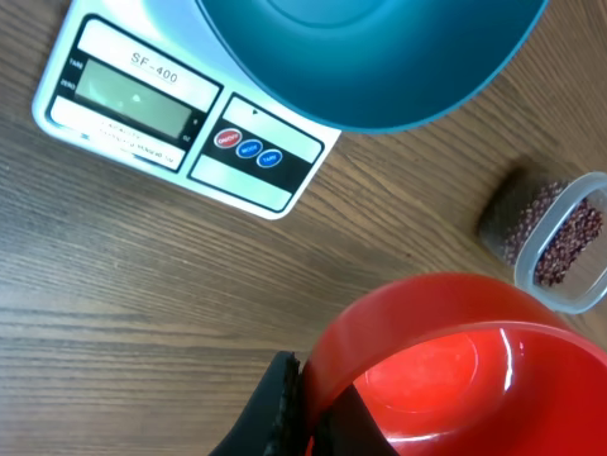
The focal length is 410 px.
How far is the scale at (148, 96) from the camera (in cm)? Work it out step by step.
Actual size ≈ 15.2 cm
Edges: (56, 41), (329, 150)
Apparent size = √((329 - 56)² + (150 - 41)²) = 294 px
Distance from the camera = focal length × actual size / apparent size = 410 × 15.2 / 294 = 21.2 cm
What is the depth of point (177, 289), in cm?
28.4
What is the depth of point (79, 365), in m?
0.28
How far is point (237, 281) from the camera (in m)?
0.30
